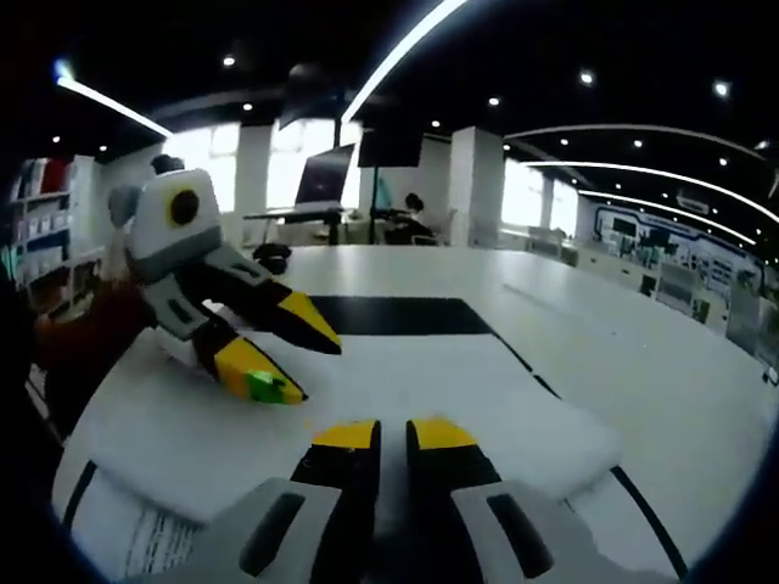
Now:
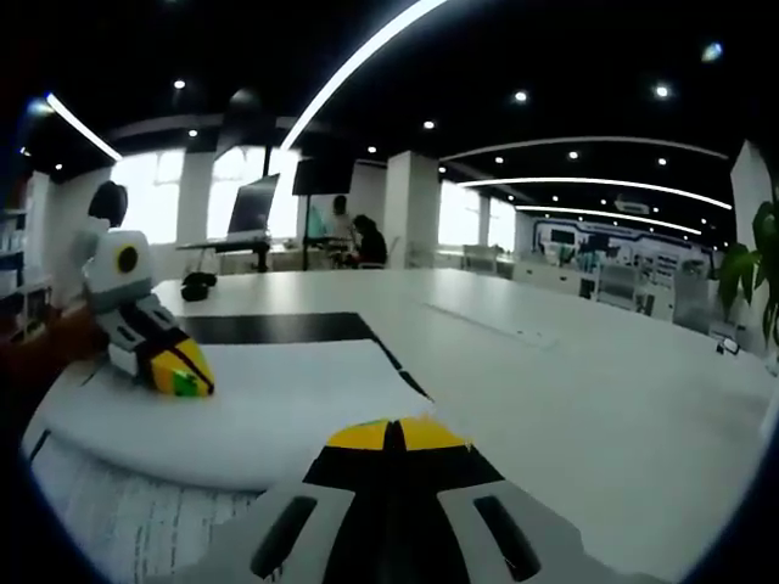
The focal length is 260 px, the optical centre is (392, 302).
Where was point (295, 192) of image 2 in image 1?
[359, 164]
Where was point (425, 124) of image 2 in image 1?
[490, 101]
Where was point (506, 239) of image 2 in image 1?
[568, 223]
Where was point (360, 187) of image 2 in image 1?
[426, 161]
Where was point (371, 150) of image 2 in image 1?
[435, 124]
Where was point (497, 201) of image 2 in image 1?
[560, 183]
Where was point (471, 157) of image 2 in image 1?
[536, 136]
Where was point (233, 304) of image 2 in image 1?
[315, 281]
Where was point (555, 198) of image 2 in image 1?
[618, 186]
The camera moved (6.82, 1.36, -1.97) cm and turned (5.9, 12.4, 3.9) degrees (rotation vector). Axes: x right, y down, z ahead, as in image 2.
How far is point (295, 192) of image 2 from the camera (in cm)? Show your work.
Same point in image 1: (359, 164)
Lens distortion: too large to triangulate
Depth by eye ~ 187.3 cm
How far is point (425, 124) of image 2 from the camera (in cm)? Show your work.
Same point in image 1: (490, 101)
Lens distortion: too large to triangulate
Depth by eye ~ 298.6 cm
